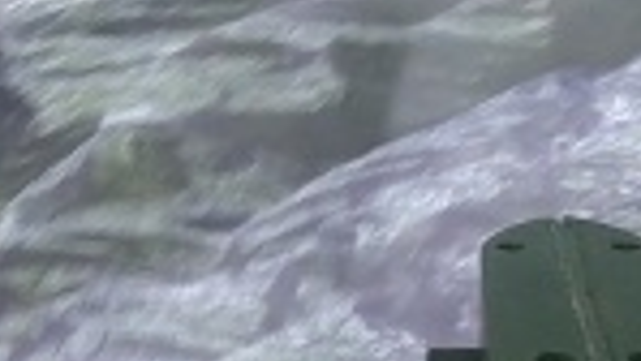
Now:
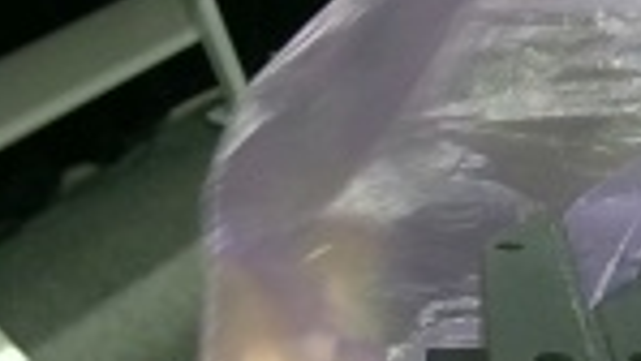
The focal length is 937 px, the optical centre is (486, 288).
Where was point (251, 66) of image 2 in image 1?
hidden
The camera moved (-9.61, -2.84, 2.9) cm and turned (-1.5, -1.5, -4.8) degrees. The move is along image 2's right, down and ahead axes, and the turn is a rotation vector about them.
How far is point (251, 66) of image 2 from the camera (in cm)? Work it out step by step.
Match in image 1: hidden, so can't triangulate
Estimated depth ~ 224.4 cm
